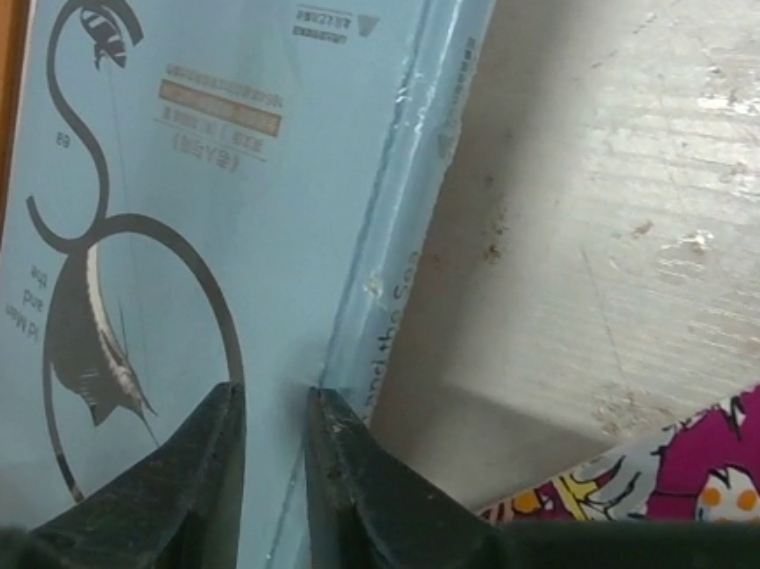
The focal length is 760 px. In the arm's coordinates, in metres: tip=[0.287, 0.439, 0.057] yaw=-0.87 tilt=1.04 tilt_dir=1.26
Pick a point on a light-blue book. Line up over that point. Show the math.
Light-blue book: pixel (260, 20)
Spot straight below the gripper: (407, 376)
Gap right in the image ≈ -0.013 m
Gap up in the image ≈ 0.079 m
Image right, in the arm's axes = (cos(yaw), sin(yaw)) = (cos(-0.87), sin(-0.87)) = (0.645, -0.764)
Image up, in the arm's axes = (-sin(yaw), cos(yaw)) = (0.764, 0.645)
Move = gap right × image right + gap up × image up = -0.013 × (0.645, -0.764) + 0.079 × (0.764, 0.645) = (0.052, 0.061) m
New position = tip + move = (0.287, 0.439) + (0.052, 0.061) = (0.339, 0.500) m
Length of the move = √(0.052² + 0.061²) = 0.080 m
Lined up before moving (within 0.02 m)? 0.080 ≥ 0.02, so no
